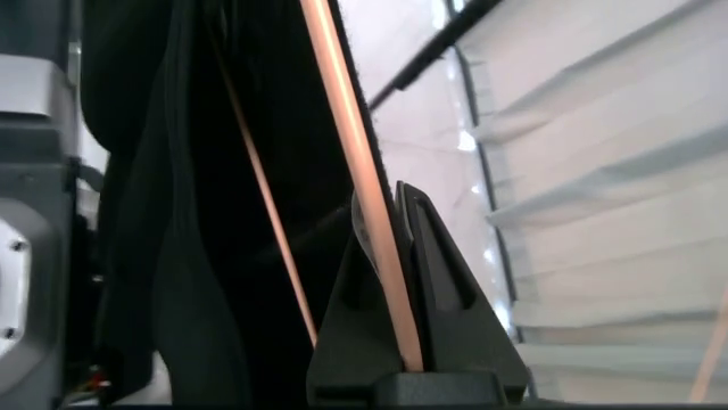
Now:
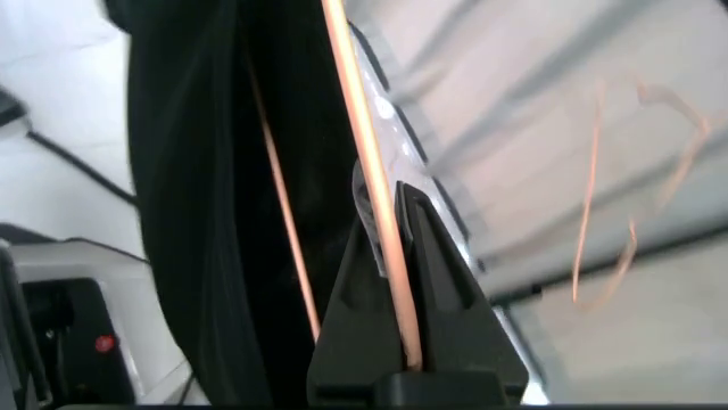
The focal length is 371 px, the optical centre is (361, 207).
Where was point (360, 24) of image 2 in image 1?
[468, 52]
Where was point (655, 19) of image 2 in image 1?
out of view
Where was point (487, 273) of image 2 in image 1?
[525, 345]
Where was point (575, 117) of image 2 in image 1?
[678, 216]
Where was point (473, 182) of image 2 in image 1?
[538, 246]
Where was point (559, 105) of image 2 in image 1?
[663, 197]
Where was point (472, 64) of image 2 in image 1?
[576, 125]
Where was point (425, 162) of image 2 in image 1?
[493, 210]
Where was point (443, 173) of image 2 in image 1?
[507, 226]
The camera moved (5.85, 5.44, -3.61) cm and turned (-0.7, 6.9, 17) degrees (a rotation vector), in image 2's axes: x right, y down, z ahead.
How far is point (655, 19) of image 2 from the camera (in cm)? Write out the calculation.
In image 1: out of view, so can't triangulate
Estimated depth ≈ 97.8 cm
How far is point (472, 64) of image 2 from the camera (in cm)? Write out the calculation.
In image 1: (576, 125)
Lens distortion: small
Without the rotation = (576, 125) rotated by (0.7, -6.9, -17) degrees = (490, 75)
Disparity in x = 490 - 472 = 18 px
Pixels from centre = 490 - 361 = 129 px
Depth = (focal length * move right - pixels from centre * move ahead) / disparity = (371 * 5.85 - 129 * (-3.61)) / 18 = (2170.35 - (-465.69)) / 18 = 2636.04 / 18 = 146.4 cm
